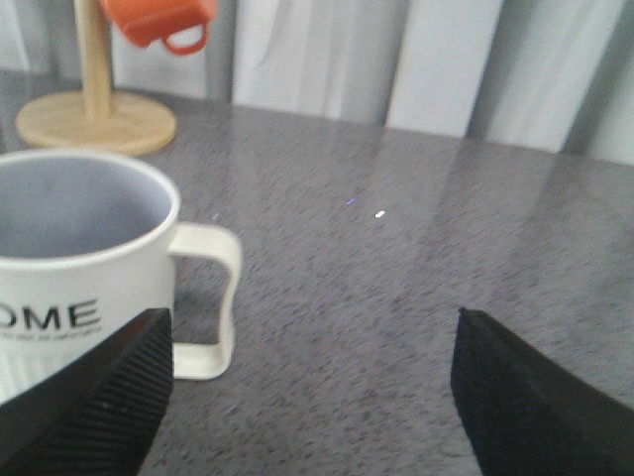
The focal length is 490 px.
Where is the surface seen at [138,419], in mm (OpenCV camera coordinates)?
(-34, 37, 95)

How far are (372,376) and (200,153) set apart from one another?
0.889 ft

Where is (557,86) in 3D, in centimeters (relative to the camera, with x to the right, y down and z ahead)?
(27.1, -15.5, 54.7)

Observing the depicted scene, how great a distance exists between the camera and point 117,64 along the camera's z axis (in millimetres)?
564

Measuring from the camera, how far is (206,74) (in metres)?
0.555

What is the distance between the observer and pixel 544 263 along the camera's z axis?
0.380 meters

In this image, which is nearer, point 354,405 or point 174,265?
point 174,265

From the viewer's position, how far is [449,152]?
1.782 feet

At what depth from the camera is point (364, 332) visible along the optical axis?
28.4cm

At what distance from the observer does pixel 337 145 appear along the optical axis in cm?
50.9

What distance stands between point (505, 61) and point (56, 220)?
497 millimetres

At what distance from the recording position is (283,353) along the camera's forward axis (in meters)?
0.262

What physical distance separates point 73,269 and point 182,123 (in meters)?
0.365

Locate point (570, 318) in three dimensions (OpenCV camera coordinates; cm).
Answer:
(17.0, 6.1, 32.6)

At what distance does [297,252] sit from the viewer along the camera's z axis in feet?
1.118

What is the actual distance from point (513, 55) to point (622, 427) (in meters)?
0.549

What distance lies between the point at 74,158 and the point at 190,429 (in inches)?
5.05

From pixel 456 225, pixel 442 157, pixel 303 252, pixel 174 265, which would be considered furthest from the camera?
pixel 442 157

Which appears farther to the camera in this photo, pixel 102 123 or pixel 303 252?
pixel 102 123

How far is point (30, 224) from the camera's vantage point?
21.3 cm

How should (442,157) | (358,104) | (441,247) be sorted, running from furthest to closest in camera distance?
(358,104), (442,157), (441,247)

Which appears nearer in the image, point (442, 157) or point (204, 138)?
point (204, 138)
